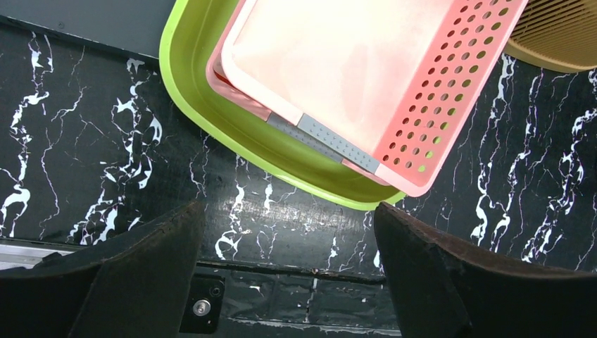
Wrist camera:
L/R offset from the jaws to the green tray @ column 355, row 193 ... right: 68 mm
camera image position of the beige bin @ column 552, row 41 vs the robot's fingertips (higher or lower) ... higher
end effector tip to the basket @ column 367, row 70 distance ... 220 mm
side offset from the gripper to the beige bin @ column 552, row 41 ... right: 324 mm
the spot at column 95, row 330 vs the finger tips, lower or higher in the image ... lower
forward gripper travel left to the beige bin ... 281 mm
